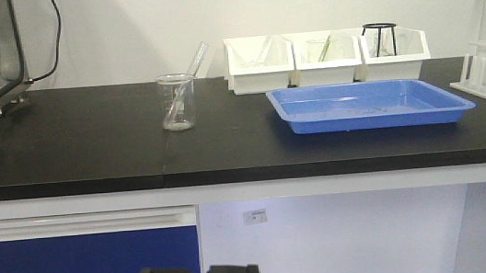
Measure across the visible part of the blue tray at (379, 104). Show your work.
True span: about 32.6 cm
Opposite edges: (277, 112), (460, 98)
Span in the image = sqrt((460 - 277)^2 + (112 - 98)^2) = 184 px
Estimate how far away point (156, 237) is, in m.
0.75
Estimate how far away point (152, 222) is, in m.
0.74
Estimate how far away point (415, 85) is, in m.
0.97
